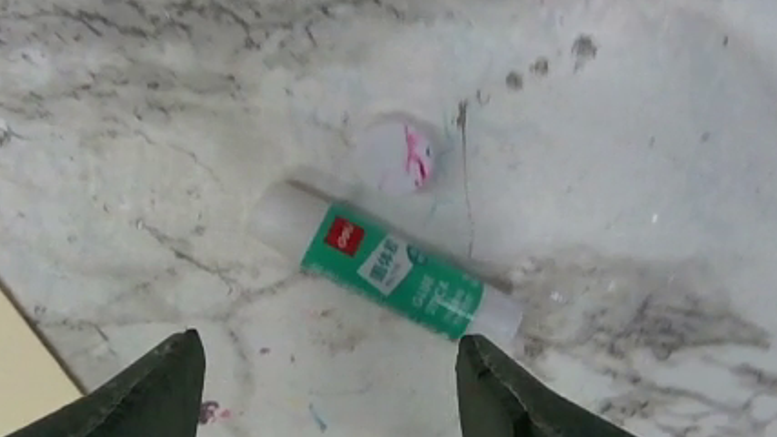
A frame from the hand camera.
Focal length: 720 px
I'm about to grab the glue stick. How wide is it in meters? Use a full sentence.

The glue stick has a width of 0.019 m.

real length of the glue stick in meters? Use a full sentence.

Measured end to end, the glue stick is approximately 0.083 m.

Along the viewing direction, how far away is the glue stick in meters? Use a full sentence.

The distance from the camera to the glue stick is 0.198 m.

